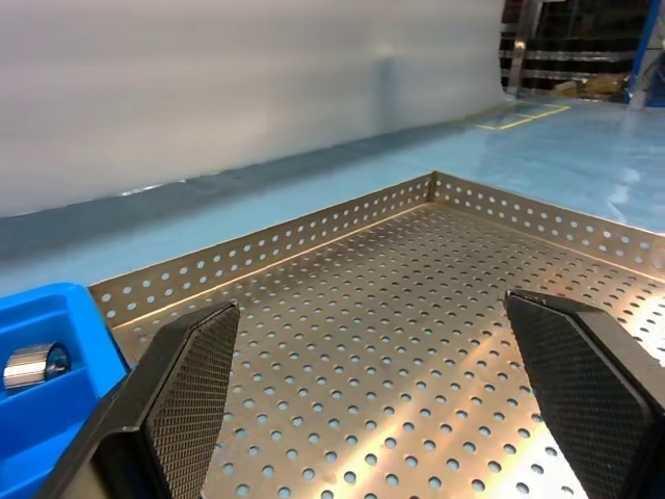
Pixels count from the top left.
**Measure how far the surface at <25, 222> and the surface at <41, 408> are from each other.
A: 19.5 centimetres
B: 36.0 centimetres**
B

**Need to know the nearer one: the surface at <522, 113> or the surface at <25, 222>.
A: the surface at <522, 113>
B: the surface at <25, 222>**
B

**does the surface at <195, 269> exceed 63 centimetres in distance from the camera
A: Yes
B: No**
B

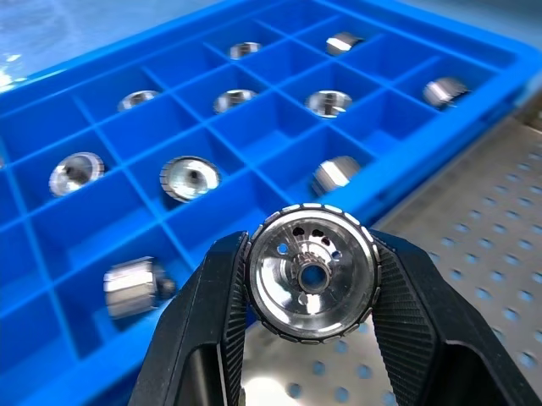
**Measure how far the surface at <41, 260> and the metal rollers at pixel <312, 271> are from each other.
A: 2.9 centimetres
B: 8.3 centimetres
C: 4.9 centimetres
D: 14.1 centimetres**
D

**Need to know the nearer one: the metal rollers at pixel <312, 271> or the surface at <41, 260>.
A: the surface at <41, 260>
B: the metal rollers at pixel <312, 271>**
B

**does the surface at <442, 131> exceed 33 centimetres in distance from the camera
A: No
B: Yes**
A

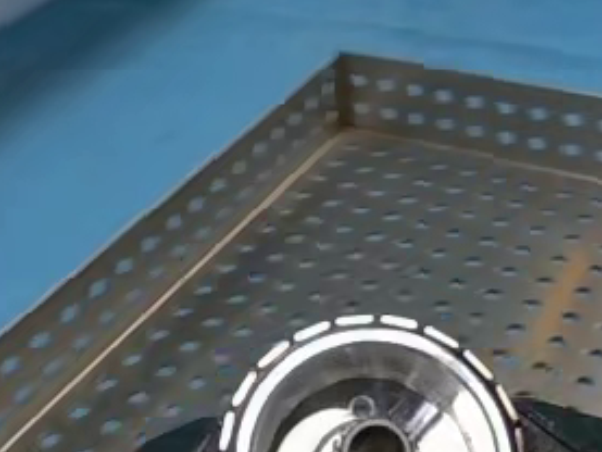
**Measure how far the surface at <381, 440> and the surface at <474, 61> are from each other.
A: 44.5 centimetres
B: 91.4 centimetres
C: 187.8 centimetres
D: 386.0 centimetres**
A

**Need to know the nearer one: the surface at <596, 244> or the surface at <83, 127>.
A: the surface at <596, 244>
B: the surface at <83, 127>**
A

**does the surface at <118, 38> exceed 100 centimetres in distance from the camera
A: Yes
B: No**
B

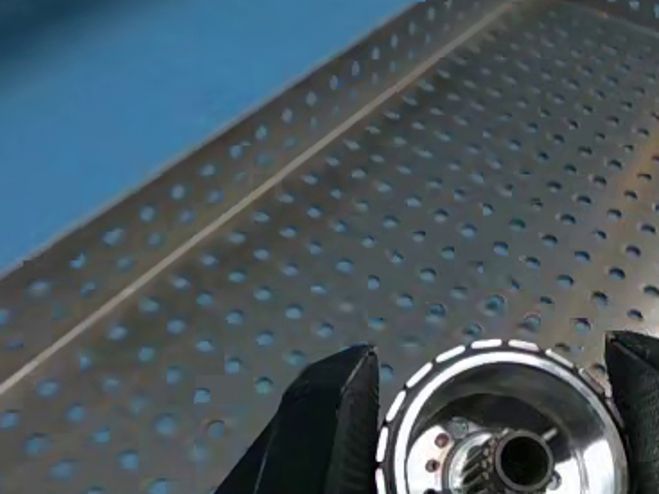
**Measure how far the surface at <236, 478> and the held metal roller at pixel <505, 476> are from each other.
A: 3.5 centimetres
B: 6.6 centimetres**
A

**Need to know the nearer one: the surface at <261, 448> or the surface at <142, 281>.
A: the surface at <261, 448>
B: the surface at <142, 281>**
A

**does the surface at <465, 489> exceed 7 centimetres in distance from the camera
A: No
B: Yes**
B

